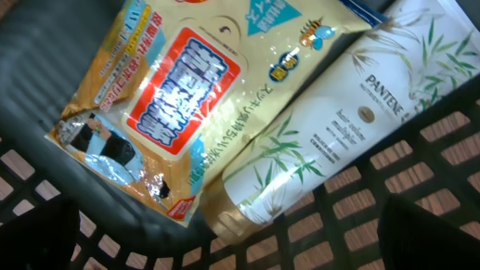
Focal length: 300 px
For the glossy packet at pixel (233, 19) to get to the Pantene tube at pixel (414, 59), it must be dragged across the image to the right.
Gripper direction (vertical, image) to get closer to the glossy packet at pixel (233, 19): up.
